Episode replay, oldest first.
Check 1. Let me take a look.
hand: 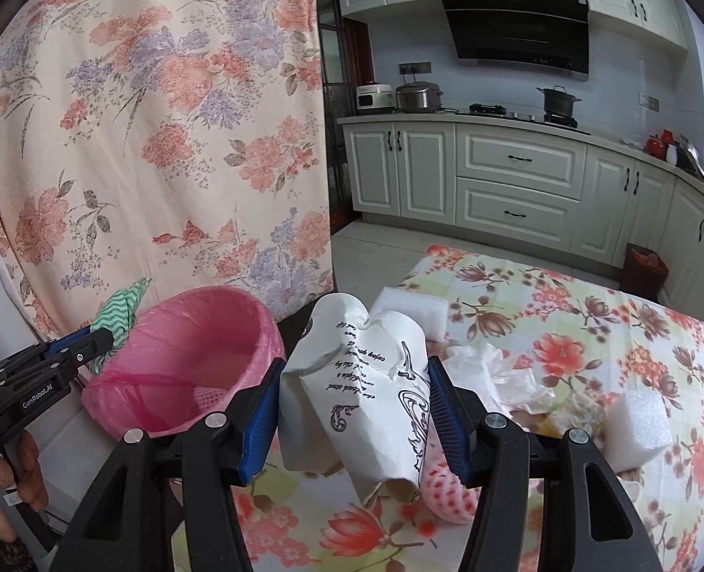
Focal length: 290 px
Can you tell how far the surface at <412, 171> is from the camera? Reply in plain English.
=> Depth: 1674 mm.
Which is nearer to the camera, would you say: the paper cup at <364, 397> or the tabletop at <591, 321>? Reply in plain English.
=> That would be the paper cup.
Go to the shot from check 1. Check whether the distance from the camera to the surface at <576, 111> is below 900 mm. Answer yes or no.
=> no
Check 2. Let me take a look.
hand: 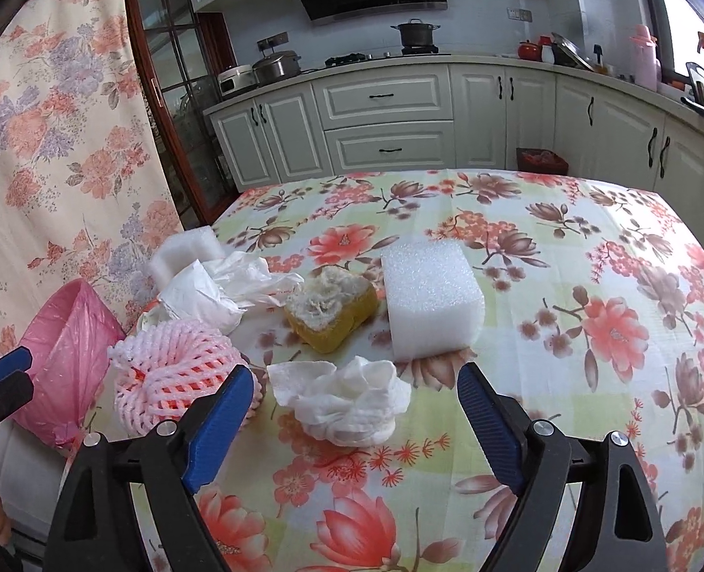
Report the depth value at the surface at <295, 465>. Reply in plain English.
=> That's 161 mm.
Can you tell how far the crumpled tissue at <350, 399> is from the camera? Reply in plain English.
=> It's 146 mm away.
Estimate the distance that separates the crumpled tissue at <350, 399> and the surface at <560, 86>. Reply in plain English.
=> Around 1672 mm, point to point.
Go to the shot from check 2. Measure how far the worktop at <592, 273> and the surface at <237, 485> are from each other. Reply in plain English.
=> Around 352 mm.
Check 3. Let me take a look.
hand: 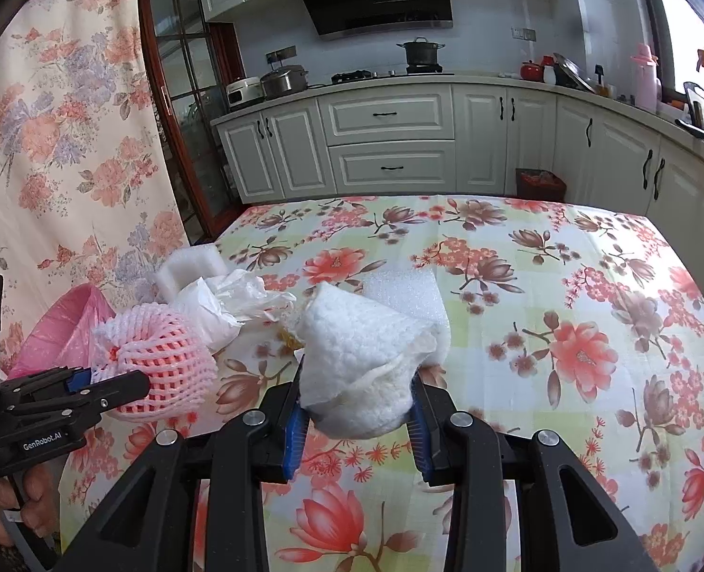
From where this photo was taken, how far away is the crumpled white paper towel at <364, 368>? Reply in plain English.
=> The crumpled white paper towel at <364, 368> sits about 83 mm away.
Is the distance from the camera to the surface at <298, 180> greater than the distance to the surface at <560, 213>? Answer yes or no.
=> yes
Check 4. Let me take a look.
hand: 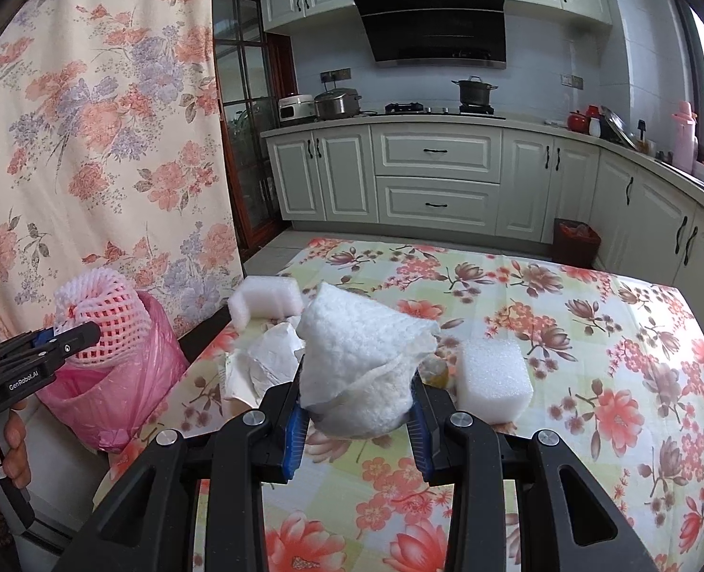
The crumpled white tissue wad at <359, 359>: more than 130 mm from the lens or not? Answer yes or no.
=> no
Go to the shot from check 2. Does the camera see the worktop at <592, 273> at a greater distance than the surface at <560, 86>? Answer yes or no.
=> no
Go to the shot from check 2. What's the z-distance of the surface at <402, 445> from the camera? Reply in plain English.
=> Approximately 159 mm.
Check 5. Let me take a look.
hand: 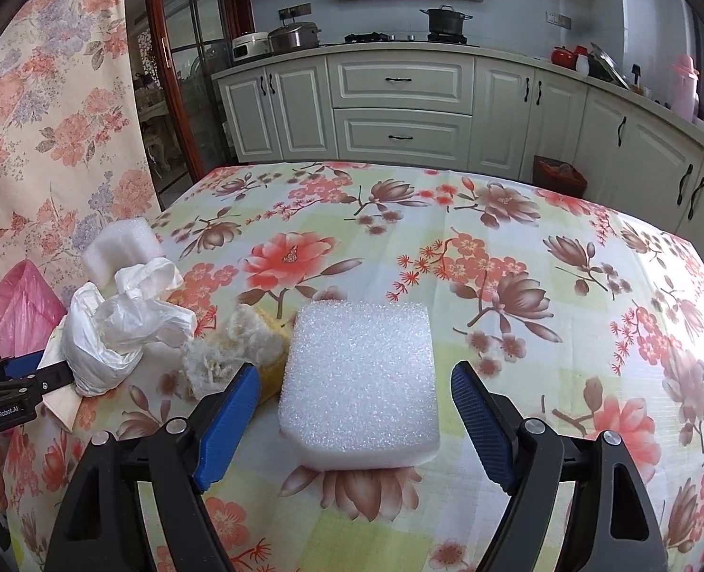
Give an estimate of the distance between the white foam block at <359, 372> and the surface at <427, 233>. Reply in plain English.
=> About 168 mm.
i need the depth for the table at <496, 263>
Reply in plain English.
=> 213 mm.
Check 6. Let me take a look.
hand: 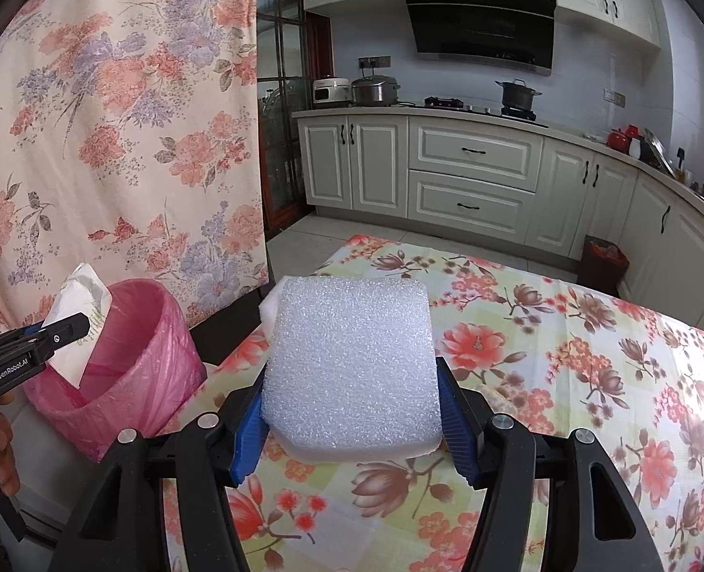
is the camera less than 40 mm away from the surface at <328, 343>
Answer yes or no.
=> no
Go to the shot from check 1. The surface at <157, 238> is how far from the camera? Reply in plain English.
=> I'd estimate 392 mm.
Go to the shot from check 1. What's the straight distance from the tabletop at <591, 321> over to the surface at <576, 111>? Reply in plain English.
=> Roughly 1816 mm in a straight line.
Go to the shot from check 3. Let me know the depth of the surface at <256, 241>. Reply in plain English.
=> About 442 mm.
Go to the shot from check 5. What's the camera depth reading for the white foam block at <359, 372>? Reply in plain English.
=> Close to 108 mm.
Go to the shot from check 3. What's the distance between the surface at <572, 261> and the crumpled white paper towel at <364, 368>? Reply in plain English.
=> Approximately 339 mm.
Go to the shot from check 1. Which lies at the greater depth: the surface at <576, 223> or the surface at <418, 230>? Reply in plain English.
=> The surface at <418, 230> is further away.
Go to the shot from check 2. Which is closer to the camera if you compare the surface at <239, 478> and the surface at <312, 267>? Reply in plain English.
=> That would be the surface at <239, 478>.
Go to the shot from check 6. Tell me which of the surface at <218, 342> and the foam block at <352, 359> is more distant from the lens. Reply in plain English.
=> The surface at <218, 342> is further away.
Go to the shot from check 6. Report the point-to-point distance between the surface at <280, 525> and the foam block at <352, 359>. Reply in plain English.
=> Roughly 192 mm in a straight line.
